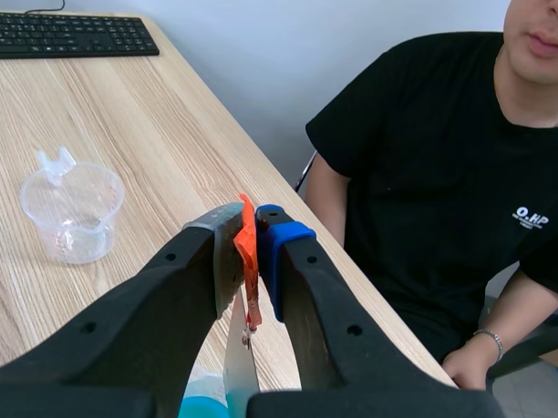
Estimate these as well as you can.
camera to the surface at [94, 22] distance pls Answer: Somewhere near 69.2 cm.
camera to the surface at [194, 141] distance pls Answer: Somewhere near 59.6 cm.
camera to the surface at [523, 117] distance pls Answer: Somewhere near 49.5 cm.
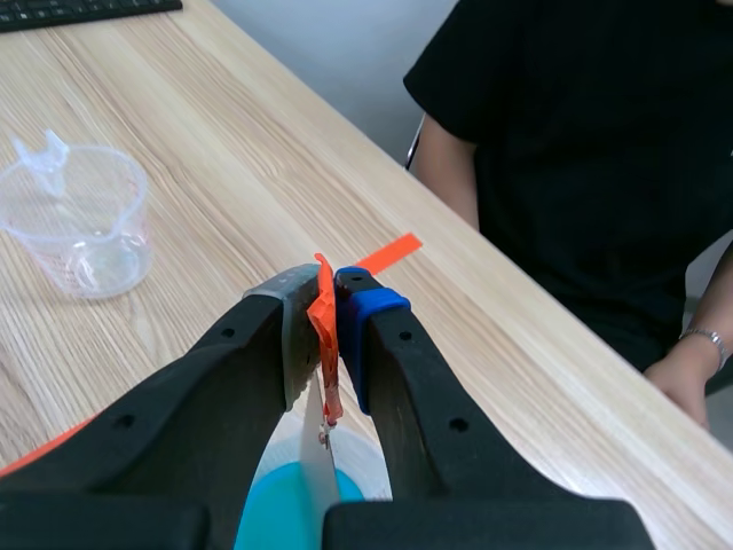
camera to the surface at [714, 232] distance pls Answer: Somewhere near 53.4 cm.
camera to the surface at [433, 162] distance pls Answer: Somewhere near 63.4 cm.
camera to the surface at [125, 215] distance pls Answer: Somewhere near 29.5 cm.
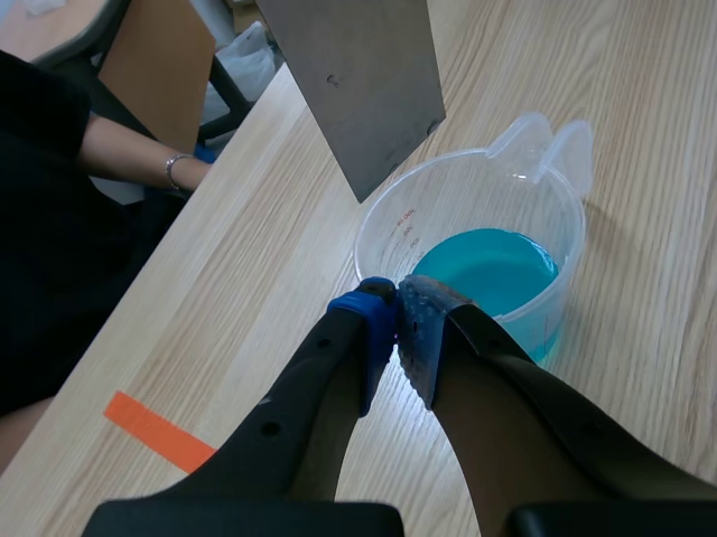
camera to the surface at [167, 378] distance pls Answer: Somewhere near 31.9 cm.
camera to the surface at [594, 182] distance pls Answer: Somewhere near 26.8 cm.
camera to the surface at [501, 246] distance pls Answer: Somewhere near 23.6 cm.
